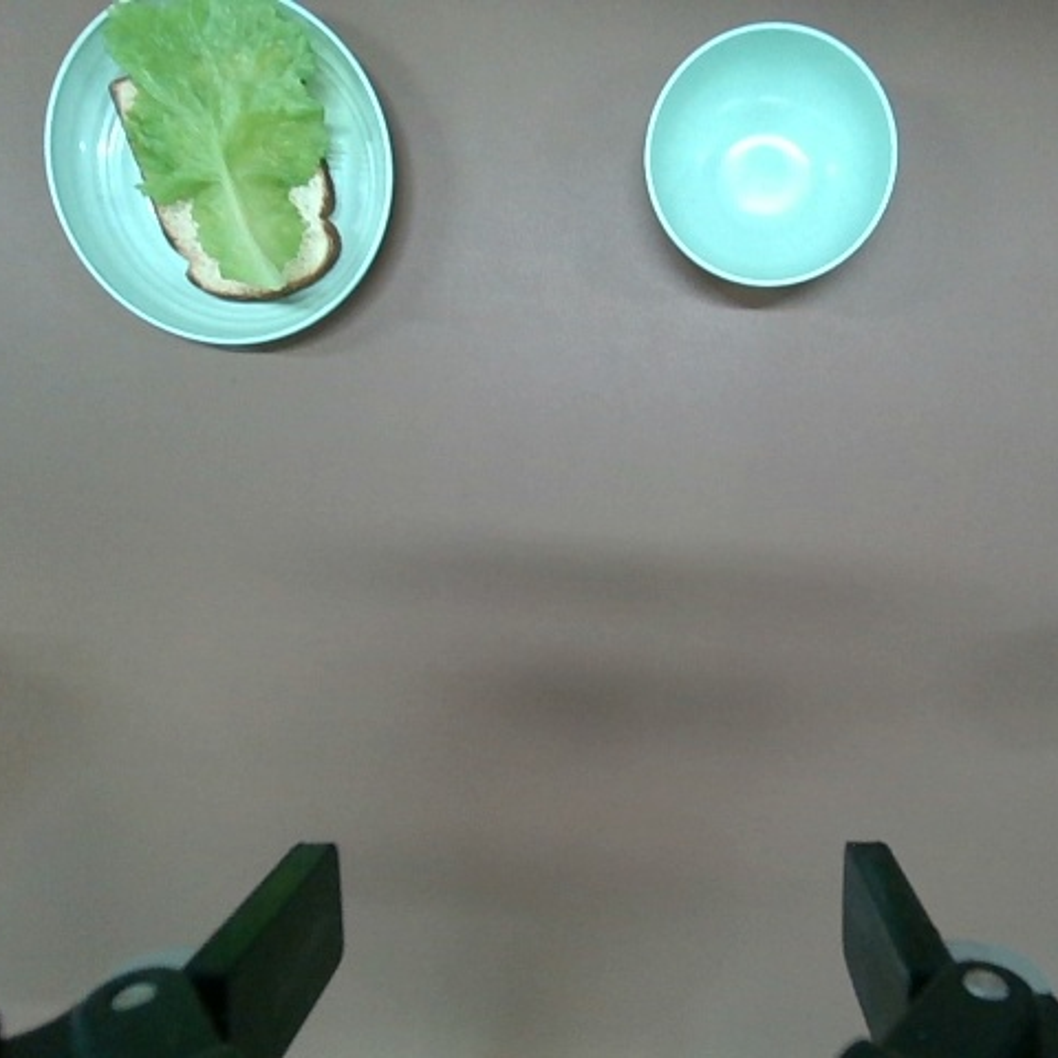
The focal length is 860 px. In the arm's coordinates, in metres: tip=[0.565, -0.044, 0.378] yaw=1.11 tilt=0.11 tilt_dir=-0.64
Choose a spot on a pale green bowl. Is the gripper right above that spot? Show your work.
Pale green bowl: at (770, 153)
Going straight down, the gripper lands at: (643, 518)
Error right in the picture ≈ 0.078 m
Error up in the picture ≈ 0.215 m
Picture right, in the arm's axes = (cos(yaw), sin(yaw)) = (cos(1.11), sin(1.11)) = (0.445, 0.896)
Picture up, in the arm's axes = (-sin(yaw), cos(yaw)) = (-0.896, 0.445)
Move = error right × picture right + error up × picture up = 0.078 × (0.445, 0.896) + 0.215 × (-0.896, 0.445) = (-0.158, 0.166) m
Goal = tip + move = (0.565, -0.044) + (-0.158, 0.166) = (0.407, 0.122) m
Length of the move = √((-0.158)² + 0.166²) = 0.229 m
Lined up (within 0.02 m)? 0.229 ≥ 0.02, so no
